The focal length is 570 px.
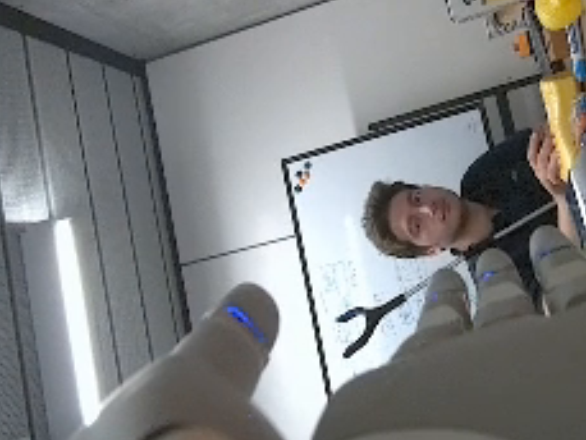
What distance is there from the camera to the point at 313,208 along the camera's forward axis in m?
2.18

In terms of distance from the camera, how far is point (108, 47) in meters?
2.54

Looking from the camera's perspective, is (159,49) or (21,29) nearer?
(21,29)

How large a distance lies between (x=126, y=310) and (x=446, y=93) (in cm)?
147.5

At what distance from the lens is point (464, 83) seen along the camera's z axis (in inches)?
86.26

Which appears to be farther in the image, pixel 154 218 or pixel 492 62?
pixel 154 218

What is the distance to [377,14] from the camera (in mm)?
2316

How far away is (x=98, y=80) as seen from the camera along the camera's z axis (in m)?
2.42

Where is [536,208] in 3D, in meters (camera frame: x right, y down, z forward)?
(0.640, -0.028, 1.407)

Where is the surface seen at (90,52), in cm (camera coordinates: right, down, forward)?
(-79.7, -63.4, 241.7)

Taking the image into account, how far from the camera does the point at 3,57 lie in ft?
6.59

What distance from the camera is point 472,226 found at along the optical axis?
4.710 feet

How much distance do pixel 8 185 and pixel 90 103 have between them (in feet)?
1.77

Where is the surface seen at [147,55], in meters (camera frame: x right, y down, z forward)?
(-0.646, -0.704, 2.691)

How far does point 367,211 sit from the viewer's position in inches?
59.30

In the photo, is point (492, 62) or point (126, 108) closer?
point (492, 62)

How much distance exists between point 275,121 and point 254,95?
5.80 inches

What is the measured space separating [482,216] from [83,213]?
1.46 meters

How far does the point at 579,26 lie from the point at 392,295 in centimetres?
145.9

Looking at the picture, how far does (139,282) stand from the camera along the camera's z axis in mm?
2416

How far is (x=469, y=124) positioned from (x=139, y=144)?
144.3 cm
